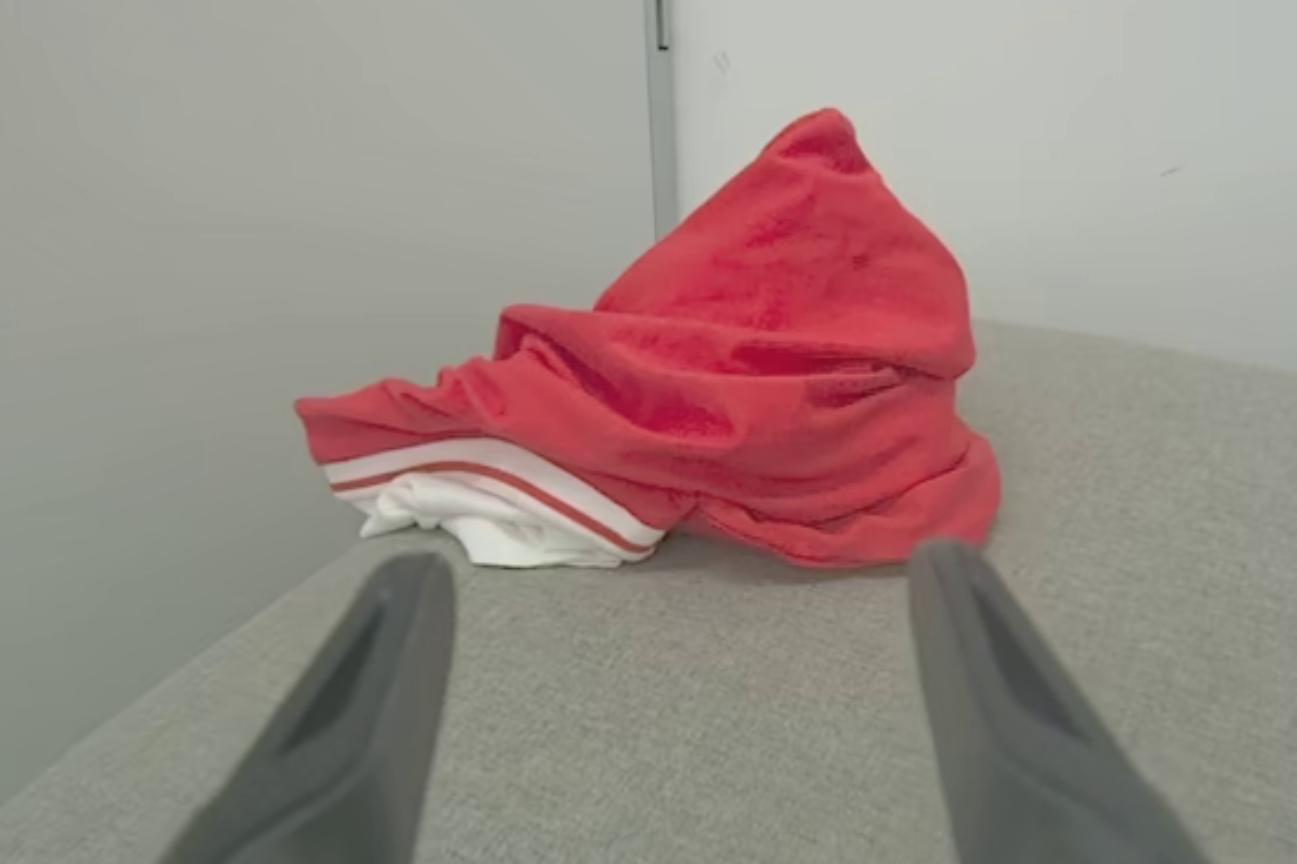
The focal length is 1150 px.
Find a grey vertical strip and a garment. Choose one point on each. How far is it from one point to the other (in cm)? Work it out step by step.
Grey vertical strip: pixel (655, 8), depth ≈ 77.9 cm
Garment: pixel (728, 401), depth ≈ 32.6 cm
Gap across the image ≈ 31.3 cm
Depth gap = 77.9 − 32.6 = 45.3 cm
Distance = √(gap across the image² + depth gap²) = √(31.3² + 45.3²) = 55.1 cm
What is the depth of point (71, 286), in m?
0.490
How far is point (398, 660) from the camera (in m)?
0.091
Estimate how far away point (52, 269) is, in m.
0.481
